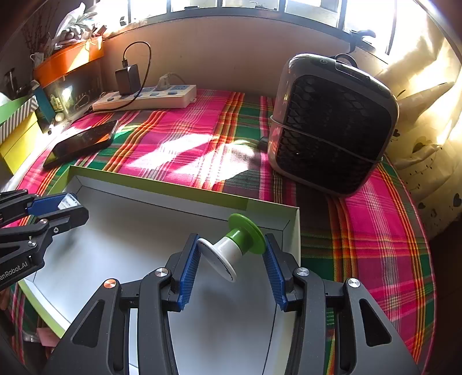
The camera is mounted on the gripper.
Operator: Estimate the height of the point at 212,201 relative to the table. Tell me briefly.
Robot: It's 2.5 centimetres up.
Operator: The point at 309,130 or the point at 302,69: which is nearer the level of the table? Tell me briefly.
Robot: The point at 309,130 is lower.
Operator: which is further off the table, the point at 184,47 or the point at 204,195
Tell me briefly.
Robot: The point at 184,47 is higher.
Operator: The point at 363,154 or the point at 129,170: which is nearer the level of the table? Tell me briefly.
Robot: It's the point at 129,170.
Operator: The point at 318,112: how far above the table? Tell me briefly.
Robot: It's 8.6 centimetres up.
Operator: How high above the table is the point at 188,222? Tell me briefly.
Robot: It's 0.0 centimetres up.
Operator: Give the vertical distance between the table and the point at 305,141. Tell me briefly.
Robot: Its height is 5.7 centimetres.
